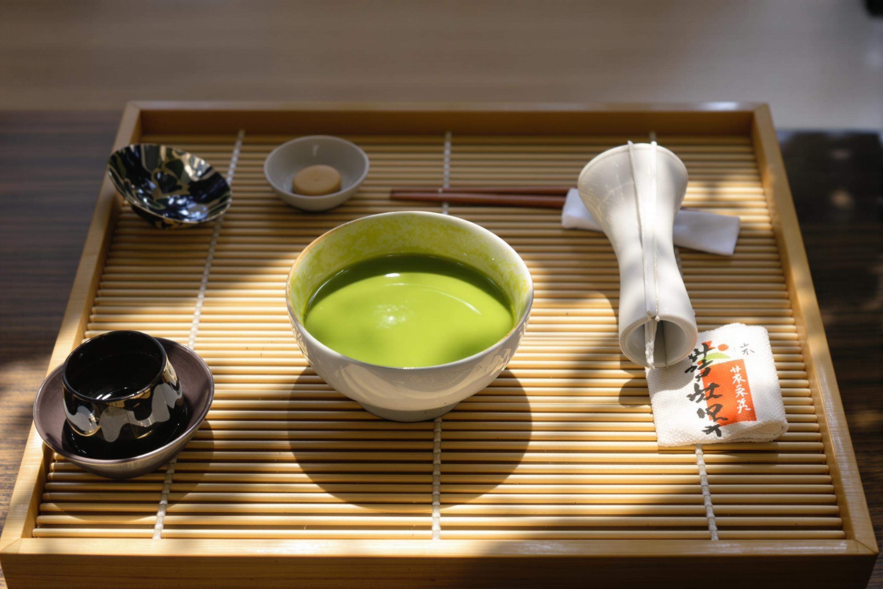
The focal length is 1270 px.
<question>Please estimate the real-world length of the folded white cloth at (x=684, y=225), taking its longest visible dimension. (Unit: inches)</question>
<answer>Around 4.2 inches</answer>
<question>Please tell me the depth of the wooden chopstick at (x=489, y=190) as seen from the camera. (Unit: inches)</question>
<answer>Around 31.7 inches</answer>
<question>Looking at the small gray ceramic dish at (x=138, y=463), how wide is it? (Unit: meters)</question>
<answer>Around 0.088 meters</answer>
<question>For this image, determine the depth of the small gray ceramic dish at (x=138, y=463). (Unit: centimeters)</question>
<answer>Around 62.0 centimeters</answer>
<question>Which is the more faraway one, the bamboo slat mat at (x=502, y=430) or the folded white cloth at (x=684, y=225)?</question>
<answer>The folded white cloth</answer>
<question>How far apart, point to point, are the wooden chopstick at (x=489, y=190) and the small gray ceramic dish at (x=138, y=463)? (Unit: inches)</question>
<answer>Around 11.7 inches</answer>
